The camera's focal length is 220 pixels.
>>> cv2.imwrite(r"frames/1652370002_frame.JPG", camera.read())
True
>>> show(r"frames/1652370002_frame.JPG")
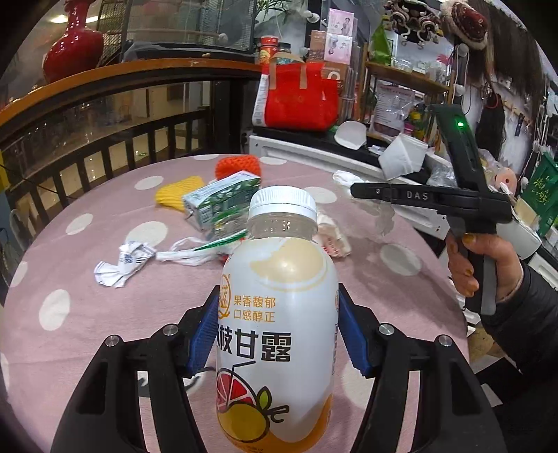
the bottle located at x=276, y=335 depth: 7.8 cm
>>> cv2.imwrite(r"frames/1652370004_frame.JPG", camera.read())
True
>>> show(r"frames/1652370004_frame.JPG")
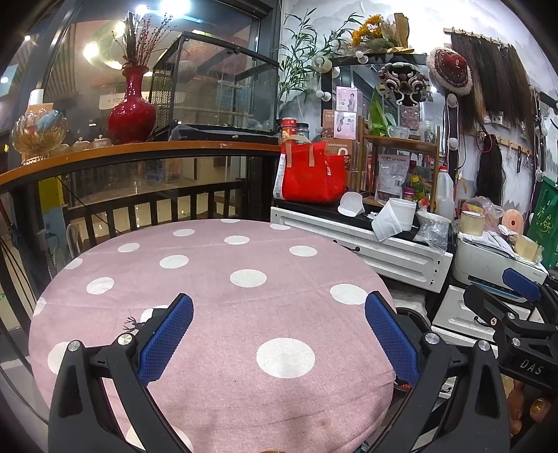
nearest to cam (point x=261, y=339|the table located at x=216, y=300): point x=261, y=339
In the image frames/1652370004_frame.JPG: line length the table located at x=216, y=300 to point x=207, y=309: 2.8 cm
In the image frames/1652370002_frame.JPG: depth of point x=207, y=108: 112.6 cm
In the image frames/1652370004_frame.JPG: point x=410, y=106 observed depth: 76.4 cm
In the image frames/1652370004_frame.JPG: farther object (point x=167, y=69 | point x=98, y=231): point x=98, y=231
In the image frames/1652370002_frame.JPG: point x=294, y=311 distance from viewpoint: 8.2 cm
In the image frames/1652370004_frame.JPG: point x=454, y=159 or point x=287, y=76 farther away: point x=287, y=76
